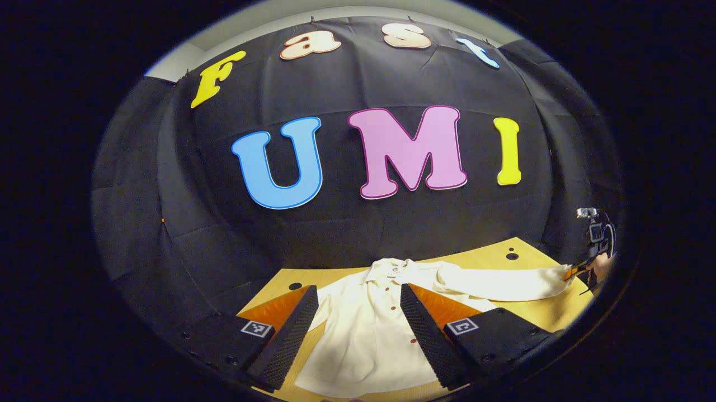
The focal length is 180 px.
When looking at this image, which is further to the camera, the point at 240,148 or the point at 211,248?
the point at 211,248

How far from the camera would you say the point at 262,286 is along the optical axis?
745mm

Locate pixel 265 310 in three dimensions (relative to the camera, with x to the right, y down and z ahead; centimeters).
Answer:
(-6.1, 7.9, 8.7)

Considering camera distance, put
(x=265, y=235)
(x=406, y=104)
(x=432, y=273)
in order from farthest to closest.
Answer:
(x=265, y=235) → (x=432, y=273) → (x=406, y=104)

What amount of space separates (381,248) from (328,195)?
0.29m

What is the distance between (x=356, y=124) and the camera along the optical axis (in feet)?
1.56

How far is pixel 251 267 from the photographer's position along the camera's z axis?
28.22 inches

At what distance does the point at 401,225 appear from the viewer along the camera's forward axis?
0.59m

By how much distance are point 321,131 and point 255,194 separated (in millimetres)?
332

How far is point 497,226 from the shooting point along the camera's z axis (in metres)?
0.57

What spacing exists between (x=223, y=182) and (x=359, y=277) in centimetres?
66.8

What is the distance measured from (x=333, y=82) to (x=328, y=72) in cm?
5.1

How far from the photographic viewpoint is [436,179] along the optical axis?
0.52m

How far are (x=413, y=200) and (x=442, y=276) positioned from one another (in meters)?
0.29

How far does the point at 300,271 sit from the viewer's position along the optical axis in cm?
68.2

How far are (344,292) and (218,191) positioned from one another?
2.153 feet

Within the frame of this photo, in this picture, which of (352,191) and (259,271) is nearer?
(352,191)

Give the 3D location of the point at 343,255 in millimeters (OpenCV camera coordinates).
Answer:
(-53, 221, 660)

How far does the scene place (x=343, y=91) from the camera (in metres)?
0.44

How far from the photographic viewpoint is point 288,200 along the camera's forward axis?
0.56 metres

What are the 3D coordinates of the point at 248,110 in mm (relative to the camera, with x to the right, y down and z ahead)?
(-383, -379, 452)

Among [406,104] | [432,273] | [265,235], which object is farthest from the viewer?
[265,235]

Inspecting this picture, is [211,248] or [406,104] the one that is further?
[211,248]
